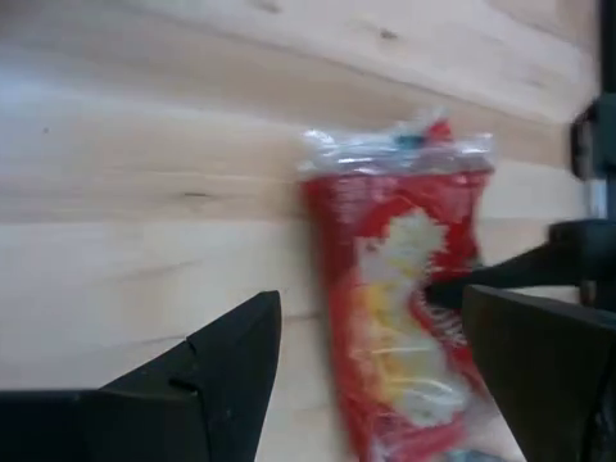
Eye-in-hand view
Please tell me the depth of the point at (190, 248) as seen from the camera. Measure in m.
Looks like 0.18 metres.
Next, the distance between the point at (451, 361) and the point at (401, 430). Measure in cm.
They're about 5 centimetres apart.
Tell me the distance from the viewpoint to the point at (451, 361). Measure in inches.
The camera is 9 inches from the point at (451, 361).
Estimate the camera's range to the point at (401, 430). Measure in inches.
Approximately 9 inches.
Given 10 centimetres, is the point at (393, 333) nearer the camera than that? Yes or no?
No
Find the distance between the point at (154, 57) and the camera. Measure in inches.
The point at (154, 57) sits about 7 inches away.
